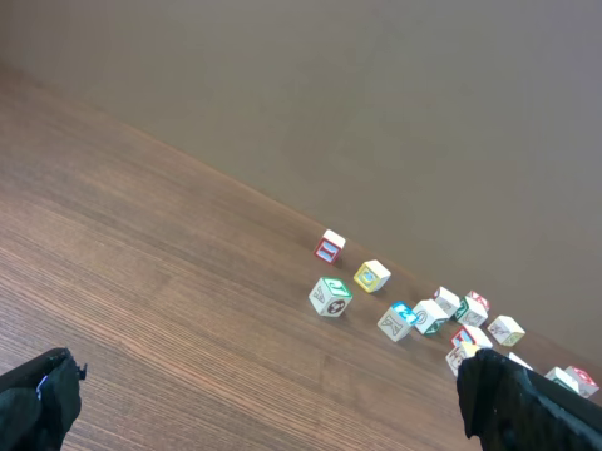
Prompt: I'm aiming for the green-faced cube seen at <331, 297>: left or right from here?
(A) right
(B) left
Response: A

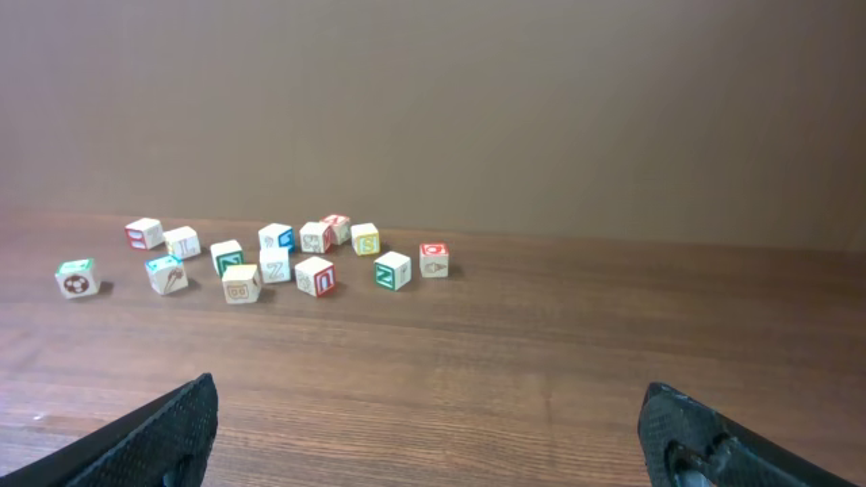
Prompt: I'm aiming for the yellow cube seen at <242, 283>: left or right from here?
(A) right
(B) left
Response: B

